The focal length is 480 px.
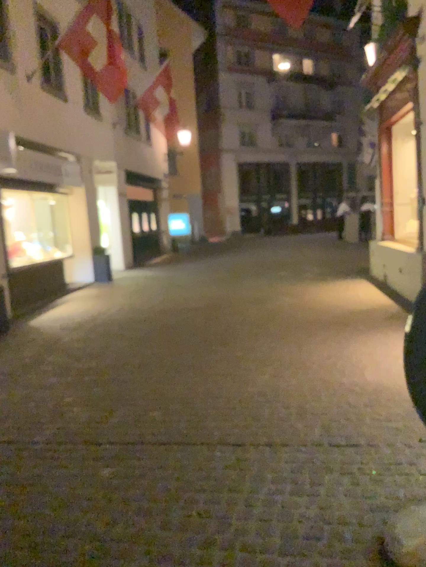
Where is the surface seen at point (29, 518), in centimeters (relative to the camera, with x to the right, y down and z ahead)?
(-99, 131, 261)

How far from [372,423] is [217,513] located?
1.28 meters

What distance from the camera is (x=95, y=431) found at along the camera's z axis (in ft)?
11.7

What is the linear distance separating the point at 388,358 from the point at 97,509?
278cm

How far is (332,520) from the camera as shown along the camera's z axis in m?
2.27

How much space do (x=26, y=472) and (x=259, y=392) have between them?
1824 mm

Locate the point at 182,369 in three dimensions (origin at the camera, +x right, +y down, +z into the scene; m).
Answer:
(-0.30, 0.92, 4.75)

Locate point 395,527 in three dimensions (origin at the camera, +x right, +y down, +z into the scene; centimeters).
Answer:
(80, 110, 212)

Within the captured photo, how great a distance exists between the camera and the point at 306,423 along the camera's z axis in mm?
3293

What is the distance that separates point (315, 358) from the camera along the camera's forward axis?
4.55 m

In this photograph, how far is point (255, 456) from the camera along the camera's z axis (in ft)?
9.61

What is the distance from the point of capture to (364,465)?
268 centimetres

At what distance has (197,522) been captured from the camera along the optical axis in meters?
2.38

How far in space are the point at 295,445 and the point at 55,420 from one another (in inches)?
77.4

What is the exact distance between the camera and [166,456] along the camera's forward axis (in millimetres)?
3074

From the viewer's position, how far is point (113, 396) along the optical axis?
4.24 meters
